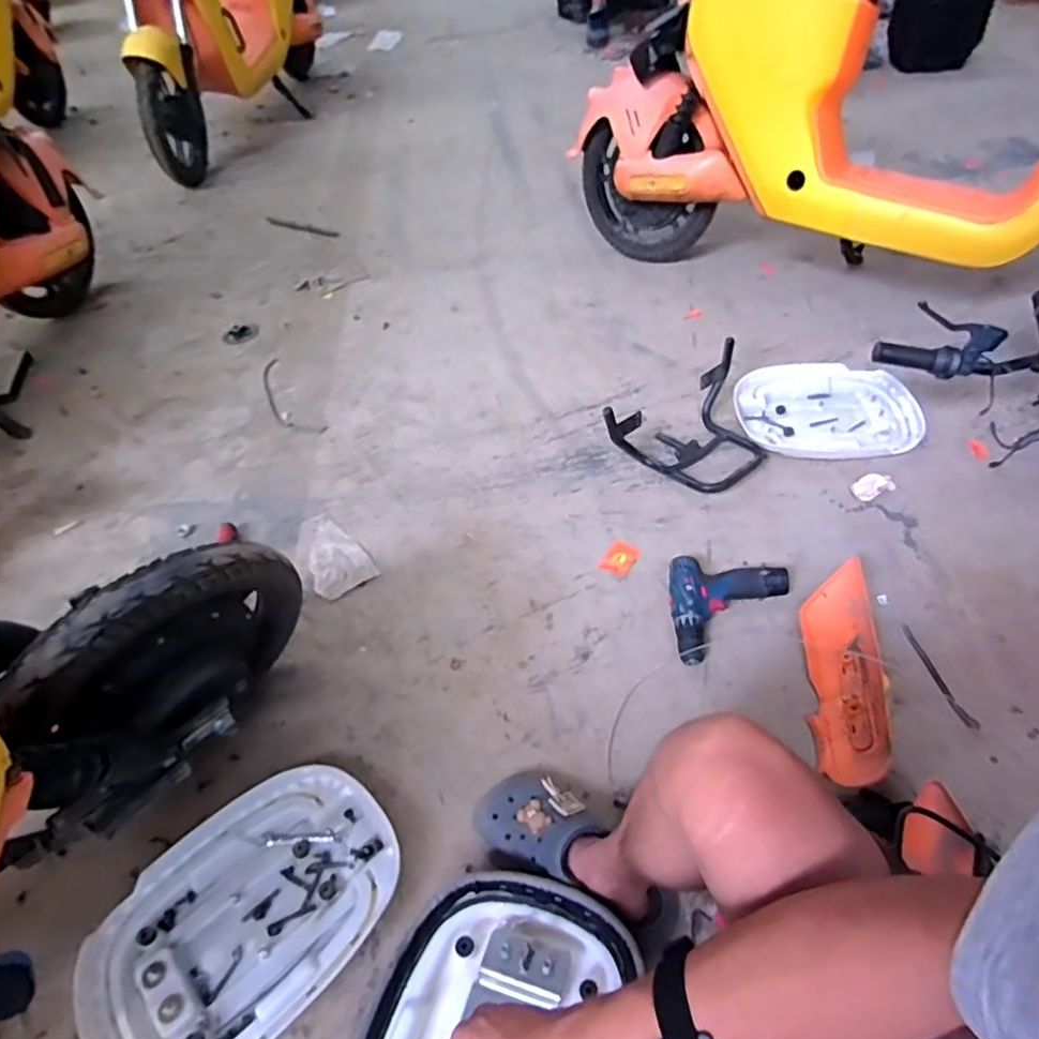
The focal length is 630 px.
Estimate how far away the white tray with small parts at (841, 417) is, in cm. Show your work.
Edges: (734, 411), (923, 411)
Physical span ≈ 38.3 cm
Span in pixels = 923 − 734 = 189 px
Distance from the camera = focal length × physical span ÷ span in pixels = 630 × 38.3 ÷ 189 = 127.7 cm
